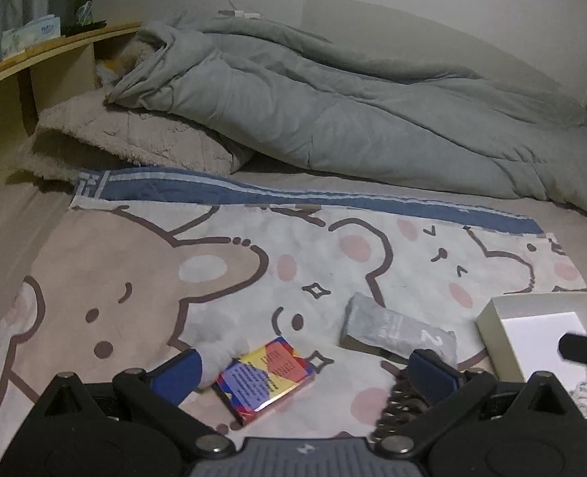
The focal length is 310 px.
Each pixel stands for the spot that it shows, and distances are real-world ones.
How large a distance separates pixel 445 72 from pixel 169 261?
3.283ft

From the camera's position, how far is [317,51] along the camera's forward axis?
0.746 meters

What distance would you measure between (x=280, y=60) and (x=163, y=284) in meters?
0.565

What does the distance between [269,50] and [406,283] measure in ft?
2.001

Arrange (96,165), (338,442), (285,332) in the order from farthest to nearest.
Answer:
(96,165), (285,332), (338,442)

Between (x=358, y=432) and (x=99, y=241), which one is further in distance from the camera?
(x=99, y=241)

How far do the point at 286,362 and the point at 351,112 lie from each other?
1.790 feet

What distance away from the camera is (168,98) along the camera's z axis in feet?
1.578

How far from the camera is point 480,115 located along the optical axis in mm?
687

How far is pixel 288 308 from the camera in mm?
372

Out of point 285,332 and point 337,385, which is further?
point 285,332

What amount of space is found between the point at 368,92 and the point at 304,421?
69.6 centimetres

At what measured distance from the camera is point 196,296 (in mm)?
372

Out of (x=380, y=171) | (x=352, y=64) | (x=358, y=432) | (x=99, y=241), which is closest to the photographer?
(x=358, y=432)

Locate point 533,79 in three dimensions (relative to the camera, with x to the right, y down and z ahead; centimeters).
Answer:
(100.5, -73.6, 92.3)

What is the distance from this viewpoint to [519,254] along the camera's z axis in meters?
0.484

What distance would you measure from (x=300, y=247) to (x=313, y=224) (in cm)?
4.7

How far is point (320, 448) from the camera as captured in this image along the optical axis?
0.055 meters

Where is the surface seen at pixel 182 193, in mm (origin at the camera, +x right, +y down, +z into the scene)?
(-183, -78, 495)

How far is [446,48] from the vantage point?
91.0 centimetres

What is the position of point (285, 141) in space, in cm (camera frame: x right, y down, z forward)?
(-1.5, -18.8, 58.8)

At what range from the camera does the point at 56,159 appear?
0.481 meters
